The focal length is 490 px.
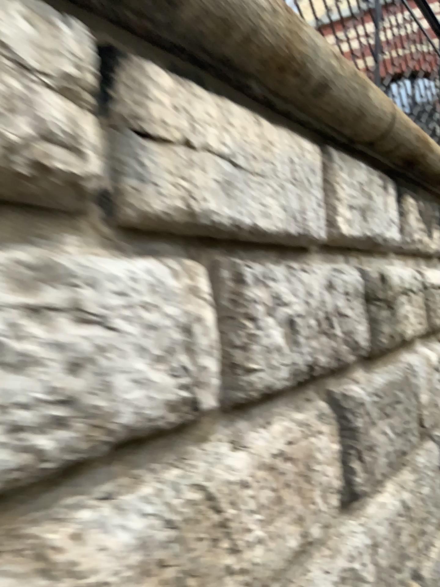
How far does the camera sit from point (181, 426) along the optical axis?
110cm

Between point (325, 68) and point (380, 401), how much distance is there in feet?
4.13

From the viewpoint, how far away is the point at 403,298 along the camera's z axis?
2203mm

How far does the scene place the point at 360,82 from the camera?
161 cm

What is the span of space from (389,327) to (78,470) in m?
1.59

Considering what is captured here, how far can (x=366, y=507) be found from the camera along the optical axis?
170 cm

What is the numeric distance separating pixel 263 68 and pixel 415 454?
1641mm

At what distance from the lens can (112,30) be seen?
1029 millimetres

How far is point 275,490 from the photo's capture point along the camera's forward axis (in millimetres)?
1184

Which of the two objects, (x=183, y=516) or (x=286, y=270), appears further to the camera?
(x=286, y=270)

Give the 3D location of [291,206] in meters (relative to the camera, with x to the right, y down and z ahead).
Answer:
(0.21, -0.23, 1.42)

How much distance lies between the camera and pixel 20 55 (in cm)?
73

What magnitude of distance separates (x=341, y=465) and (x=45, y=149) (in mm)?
1289

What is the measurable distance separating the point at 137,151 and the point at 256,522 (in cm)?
85

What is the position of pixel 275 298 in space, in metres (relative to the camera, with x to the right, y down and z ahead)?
(0.15, 0.03, 1.29)

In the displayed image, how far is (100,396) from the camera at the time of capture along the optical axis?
81 centimetres

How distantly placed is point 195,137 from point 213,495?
757 millimetres

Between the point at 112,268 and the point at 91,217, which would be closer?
the point at 112,268

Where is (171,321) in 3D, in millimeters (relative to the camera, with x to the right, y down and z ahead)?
(-94, 68, 983)

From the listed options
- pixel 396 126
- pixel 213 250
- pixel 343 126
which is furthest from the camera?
pixel 396 126

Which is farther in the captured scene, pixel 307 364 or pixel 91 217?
pixel 307 364

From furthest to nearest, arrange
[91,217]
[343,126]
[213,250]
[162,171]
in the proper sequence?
1. [343,126]
2. [213,250]
3. [162,171]
4. [91,217]

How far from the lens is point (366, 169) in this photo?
2.06 meters
